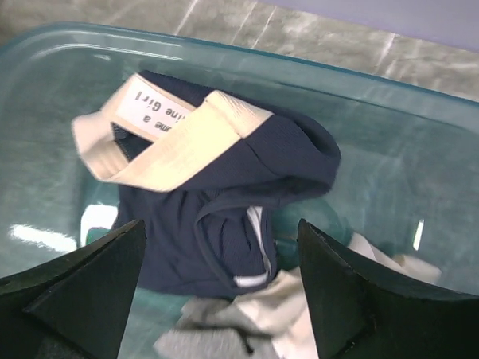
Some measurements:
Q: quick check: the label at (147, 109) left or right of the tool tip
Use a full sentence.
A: The lateral correction needed for the label at (147, 109) is to the left.
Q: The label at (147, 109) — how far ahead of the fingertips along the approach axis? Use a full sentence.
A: The remaining forward travel before the fingers are even with the label at (147, 109) is 3.5 in.
